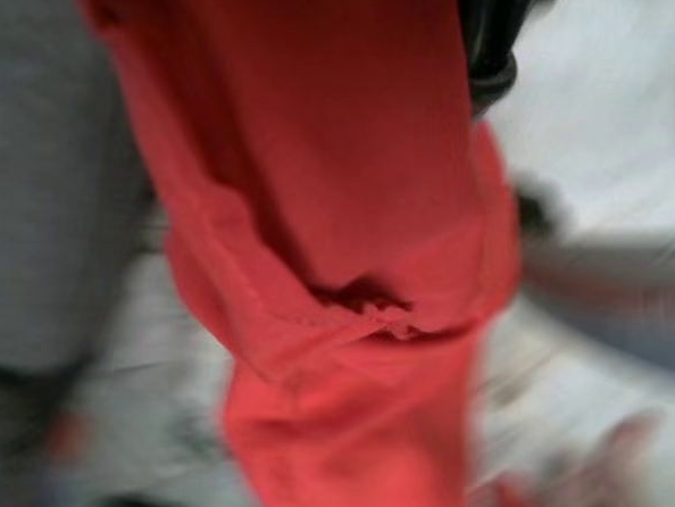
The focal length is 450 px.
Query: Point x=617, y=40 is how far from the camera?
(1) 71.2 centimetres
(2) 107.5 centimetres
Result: (1)
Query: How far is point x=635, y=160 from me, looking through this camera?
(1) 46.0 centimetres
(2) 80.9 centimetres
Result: (2)
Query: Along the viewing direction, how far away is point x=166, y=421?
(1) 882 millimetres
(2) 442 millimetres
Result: (1)
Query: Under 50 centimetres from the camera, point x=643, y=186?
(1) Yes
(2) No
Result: (2)
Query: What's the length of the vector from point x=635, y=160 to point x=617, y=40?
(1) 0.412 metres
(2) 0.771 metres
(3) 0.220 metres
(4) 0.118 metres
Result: (3)
